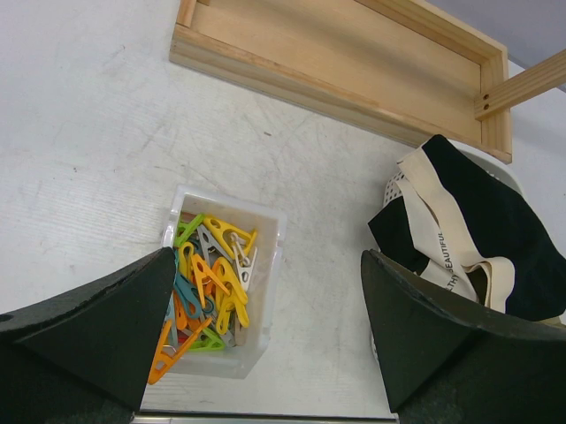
Would shifting the gripper to the left, as the camera sees it, shrink its sideways misalignment with the orange clip at (x=172, y=359)?
Yes
Would you be wrong to say the orange clip at (x=172, y=359) is in neither the centre nor the right of the picture?
No
